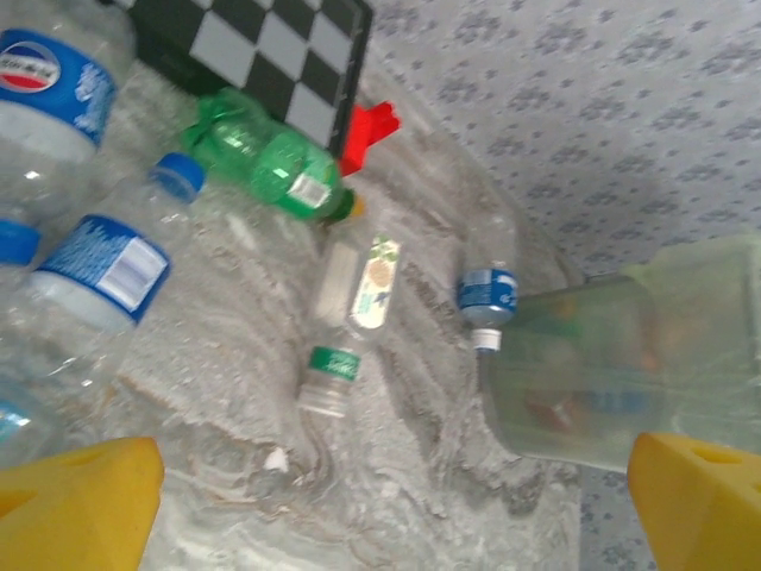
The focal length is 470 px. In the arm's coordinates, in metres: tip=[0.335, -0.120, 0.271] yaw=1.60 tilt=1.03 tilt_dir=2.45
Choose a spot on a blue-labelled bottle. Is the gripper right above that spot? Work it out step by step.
Blue-labelled bottle: at (488, 288)
Spot straight below the gripper: (59, 425)
Error right in the picture ≈ 0.378 m
Error up in the picture ≈ 0.140 m
Picture right, in the arm's axes = (cos(yaw), sin(yaw)) = (cos(1.60), sin(1.60)) = (-0.029, 1.000)
Picture up, in the arm's axes = (-sin(yaw), cos(yaw)) = (-1.000, -0.029)
Move = error right × picture right + error up × picture up = 0.378 × (-0.029, 1.000) + 0.140 × (-1.000, -0.029) = (-0.151, 0.374) m
Target = tip + move = (0.335, -0.120) + (-0.151, 0.374) = (0.184, 0.254) m
Length of the move = √((-0.151)² + 0.374²) = 0.403 m
Lined up (within 0.02 m)? 0.403 ≥ 0.02, so no
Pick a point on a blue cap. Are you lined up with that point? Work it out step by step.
Blue cap: at (19, 238)
Spot straight below the gripper: (59, 425)
Error right in the picture ≈ -0.039 m
Error up in the picture ≈ 0.091 m
Picture right, in the arm's axes = (cos(yaw), sin(yaw)) = (cos(1.60), sin(1.60)) = (-0.029, 1.000)
Picture up, in the arm's axes = (-sin(yaw), cos(yaw)) = (-1.000, -0.029)
Move = error right × picture right + error up × picture up = -0.039 × (-0.029, 1.000) + 0.091 × (-1.000, -0.029) = (-0.090, -0.042) m
Target = tip + move = (0.335, -0.120) + (-0.090, -0.042) = (0.245, -0.162) m
Length of the move = √((-0.090)² + (-0.042)²) = 0.099 m
Lined up (within 0.02 m)? 0.099 ≥ 0.02, so no
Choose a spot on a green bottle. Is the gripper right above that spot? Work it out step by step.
Green bottle: at (241, 145)
Spot straight below the gripper: (59, 425)
Error right in the picture ≈ 0.064 m
Error up in the picture ≈ 0.180 m
Picture right, in the arm's axes = (cos(yaw), sin(yaw)) = (cos(1.60), sin(1.60)) = (-0.029, 1.000)
Picture up, in the arm's axes = (-sin(yaw), cos(yaw)) = (-1.000, -0.029)
Move = error right × picture right + error up × picture up = 0.064 × (-0.029, 1.000) + 0.180 × (-1.000, -0.029) = (-0.182, 0.059) m
Target = tip + move = (0.335, -0.120) + (-0.182, 0.059) = (0.153, -0.061) m
Length of the move = √((-0.182)² + 0.059²) = 0.191 m
Lined up (within 0.02 m)? 0.191 ≥ 0.02, so no
